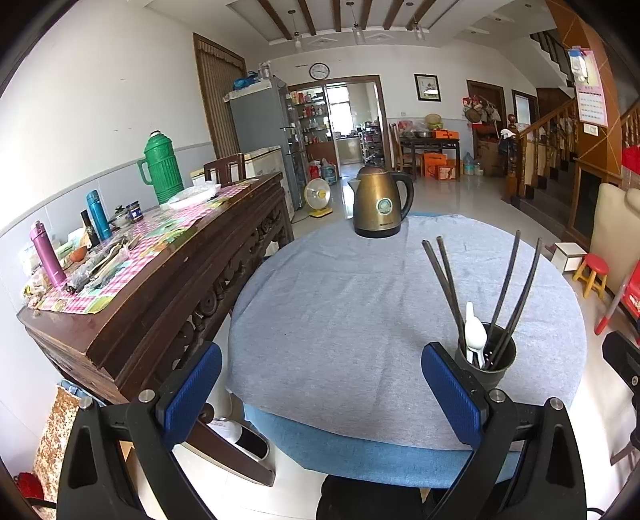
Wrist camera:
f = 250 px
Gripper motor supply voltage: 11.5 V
depth of the point at (486, 358)
[inches] Number only. 9.9
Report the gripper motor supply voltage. The gripper motor supply voltage is 11.5 V.
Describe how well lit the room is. The room is brightly and fairly evenly lit.
Camera-to-dark wooden sideboard at (168, 280) range (inches)? Number only. 14.2
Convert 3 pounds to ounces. Three pounds is 48 ounces.
Tell me the distance from the viewpoint to the green thermos at (160, 168). [inches] Number only. 29.5
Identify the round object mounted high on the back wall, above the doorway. It is a wall clock.
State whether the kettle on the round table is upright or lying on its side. The kettle is standing upright.
